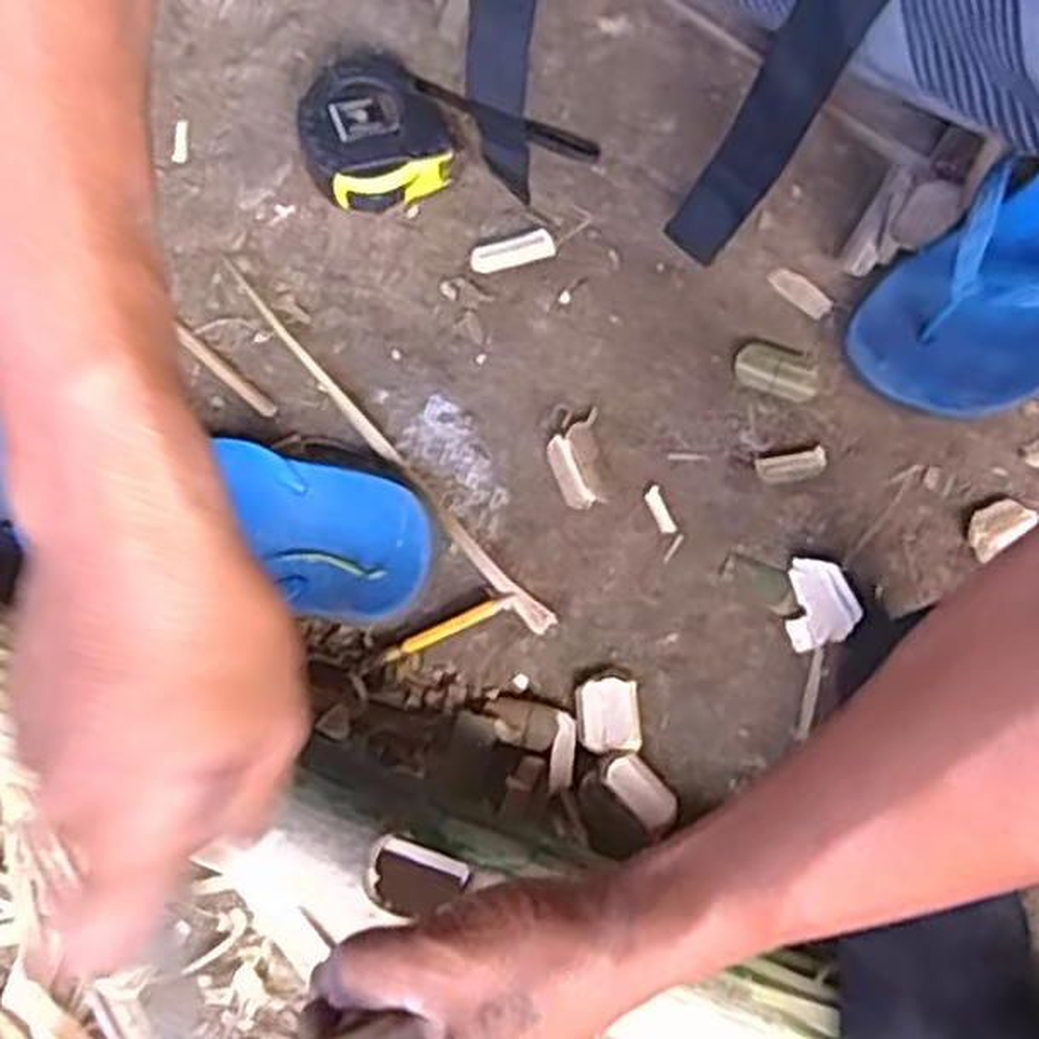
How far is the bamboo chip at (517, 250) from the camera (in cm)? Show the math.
Endpoints: (468, 262), (555, 240)
True span ≈ 5.1 cm
Span in the image = √((555 − 468)² + (262 − 240)²) = 90 px
Focal length ≈ 1100 px
Distance = focal length × true span / span in the image = 1100 × 5.1 / 90 = 62.3 cm
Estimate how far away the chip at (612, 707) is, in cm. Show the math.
Endpoints: (606, 670), (605, 754)
True span ≈ 4.3 cm
Span in the image = √((606 − 605)² + (754 − 670)²) = 84 px
Distance = focal length × true span / span in the image = 1100 × 4.3 / 84 = 56.3 cm
